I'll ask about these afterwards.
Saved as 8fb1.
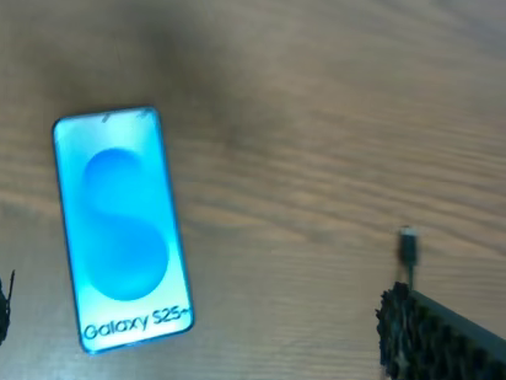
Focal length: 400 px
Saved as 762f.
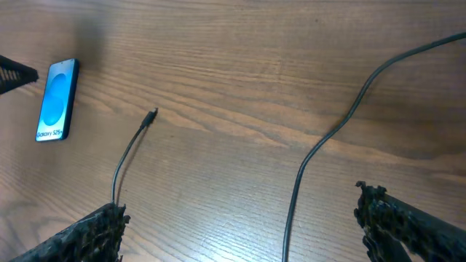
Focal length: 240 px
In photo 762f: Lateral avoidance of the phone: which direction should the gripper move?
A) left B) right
B

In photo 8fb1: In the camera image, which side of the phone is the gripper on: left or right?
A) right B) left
A

